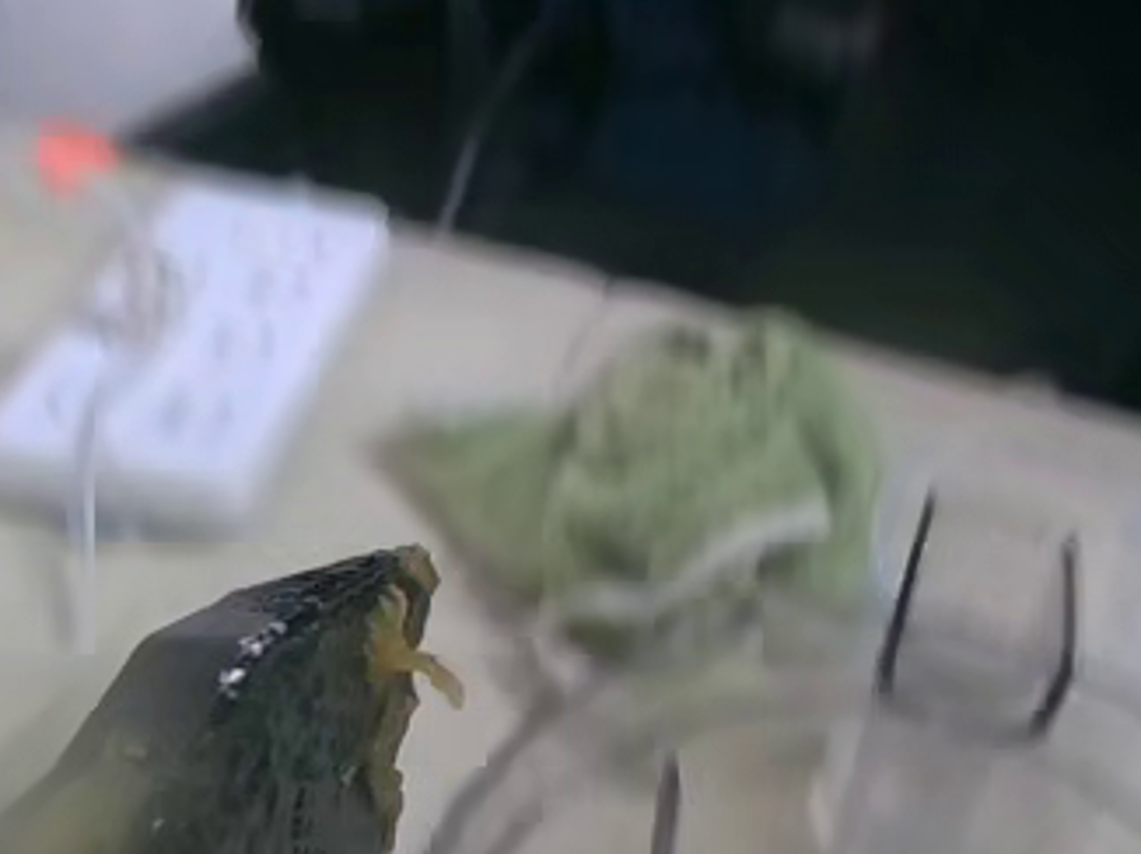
Question: Of right or left, which half of the picture contains the white power strip?
[A] right
[B] left
Answer: [B]

Question: If the camera pans left, does the white power strip leave the frame later or earlier than whatever is at the centre right now?
[A] earlier
[B] later
Answer: [B]

